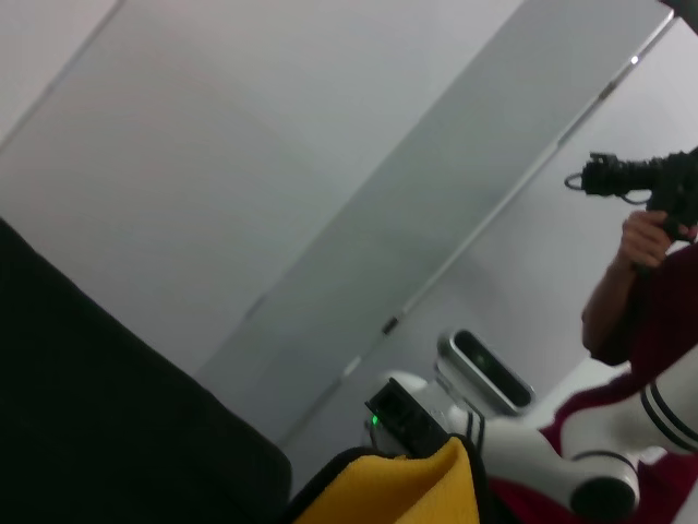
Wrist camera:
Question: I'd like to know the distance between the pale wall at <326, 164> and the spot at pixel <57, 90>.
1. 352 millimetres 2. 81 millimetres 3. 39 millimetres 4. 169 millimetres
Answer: 1

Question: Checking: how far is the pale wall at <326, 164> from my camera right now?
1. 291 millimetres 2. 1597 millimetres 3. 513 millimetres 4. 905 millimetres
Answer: 4

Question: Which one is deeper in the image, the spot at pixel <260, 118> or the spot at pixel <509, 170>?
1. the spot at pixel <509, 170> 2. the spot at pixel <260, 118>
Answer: 1

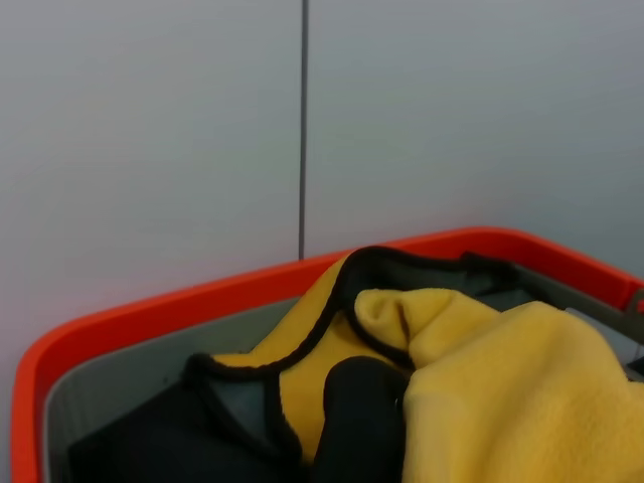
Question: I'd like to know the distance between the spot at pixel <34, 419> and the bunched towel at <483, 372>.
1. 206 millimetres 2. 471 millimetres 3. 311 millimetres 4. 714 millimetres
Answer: 1

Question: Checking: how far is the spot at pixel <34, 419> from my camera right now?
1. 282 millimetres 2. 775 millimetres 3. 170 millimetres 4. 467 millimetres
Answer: 1

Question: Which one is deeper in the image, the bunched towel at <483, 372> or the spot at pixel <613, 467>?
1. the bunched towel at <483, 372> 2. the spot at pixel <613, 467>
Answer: 1

